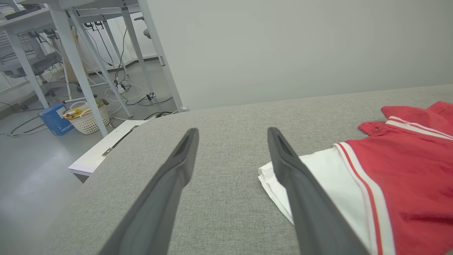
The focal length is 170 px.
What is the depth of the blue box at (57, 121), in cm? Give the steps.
Physical size ≈ 21.9 cm
Opposite edges: (49, 106), (64, 134)
Apparent size = √((64 - 49)² + (134 - 106)²) = 32 px
Distance from the camera = focal length × physical size / apparent size = 170 × 21.9 / 32 = 116.3 cm
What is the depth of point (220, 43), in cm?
56.6
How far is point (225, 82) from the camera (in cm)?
64.5
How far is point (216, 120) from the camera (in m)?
0.378
